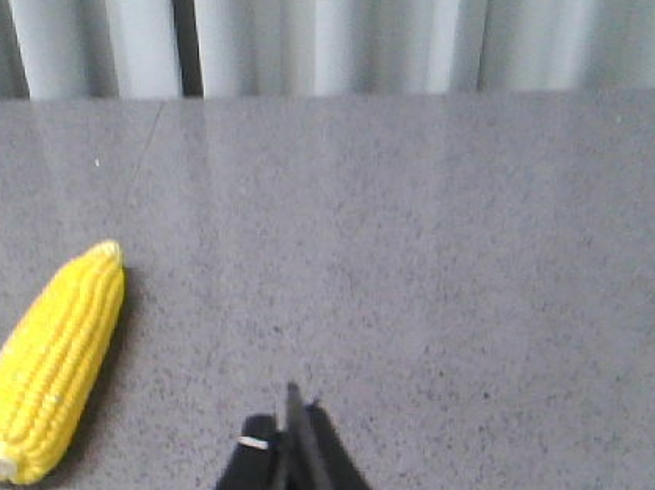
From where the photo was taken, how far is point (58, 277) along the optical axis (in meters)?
0.439

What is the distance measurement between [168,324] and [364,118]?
0.327 meters

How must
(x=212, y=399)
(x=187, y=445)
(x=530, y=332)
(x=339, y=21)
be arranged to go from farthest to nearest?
(x=339, y=21)
(x=530, y=332)
(x=212, y=399)
(x=187, y=445)

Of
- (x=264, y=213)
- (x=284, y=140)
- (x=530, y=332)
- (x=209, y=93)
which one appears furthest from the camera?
(x=209, y=93)

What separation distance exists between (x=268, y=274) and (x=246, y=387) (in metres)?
0.106

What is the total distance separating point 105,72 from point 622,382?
57.5 centimetres

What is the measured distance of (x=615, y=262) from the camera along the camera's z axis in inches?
20.66

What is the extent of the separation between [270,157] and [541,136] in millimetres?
233

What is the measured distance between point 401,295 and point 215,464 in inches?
6.76

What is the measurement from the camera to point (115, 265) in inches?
18.36

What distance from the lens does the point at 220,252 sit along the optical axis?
1.741ft

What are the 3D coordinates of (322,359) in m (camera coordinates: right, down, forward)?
(-0.003, 0.066, 0.441)

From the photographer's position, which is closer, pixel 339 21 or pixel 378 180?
pixel 378 180

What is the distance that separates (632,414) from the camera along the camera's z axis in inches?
16.14

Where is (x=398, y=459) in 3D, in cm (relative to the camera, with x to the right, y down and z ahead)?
(3.5, 10.6, 38.1)

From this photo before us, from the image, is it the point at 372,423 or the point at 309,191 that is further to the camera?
the point at 309,191

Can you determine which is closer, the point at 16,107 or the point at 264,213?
the point at 264,213

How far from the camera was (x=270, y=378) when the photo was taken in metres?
0.428

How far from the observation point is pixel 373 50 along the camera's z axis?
2.494 feet

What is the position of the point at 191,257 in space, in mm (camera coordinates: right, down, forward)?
(-93, 9, 525)

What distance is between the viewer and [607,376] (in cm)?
43.3

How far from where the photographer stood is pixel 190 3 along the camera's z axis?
2.385ft

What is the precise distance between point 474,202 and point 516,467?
0.825 feet
